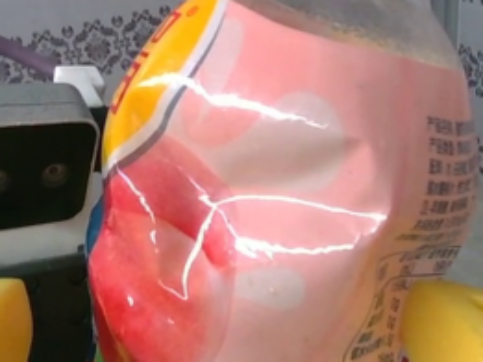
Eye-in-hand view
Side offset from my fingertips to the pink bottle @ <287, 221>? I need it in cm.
Right 0.9 centimeters

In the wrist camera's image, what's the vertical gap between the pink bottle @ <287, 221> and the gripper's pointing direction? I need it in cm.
Up 2.6 centimeters

